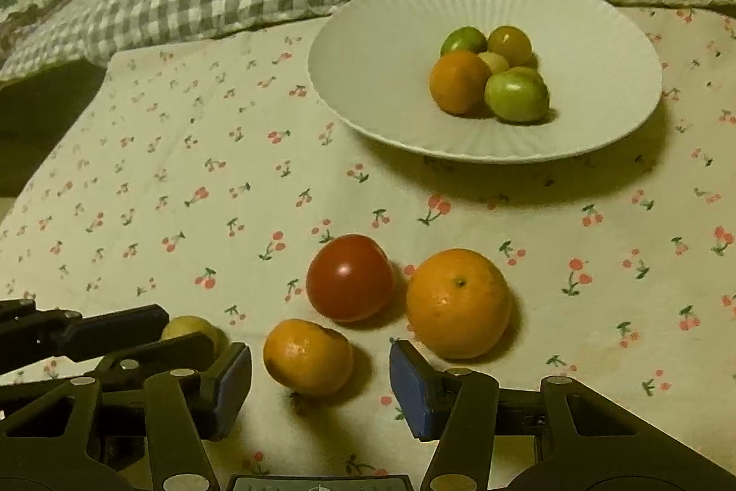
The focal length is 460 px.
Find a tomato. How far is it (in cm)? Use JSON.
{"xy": [351, 277], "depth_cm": 18.1}
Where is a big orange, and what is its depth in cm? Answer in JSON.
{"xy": [458, 303], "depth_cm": 15.7}
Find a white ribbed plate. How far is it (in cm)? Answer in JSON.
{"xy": [382, 22], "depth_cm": 28.6}
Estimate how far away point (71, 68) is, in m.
0.525
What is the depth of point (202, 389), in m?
0.098
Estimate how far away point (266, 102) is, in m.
0.322
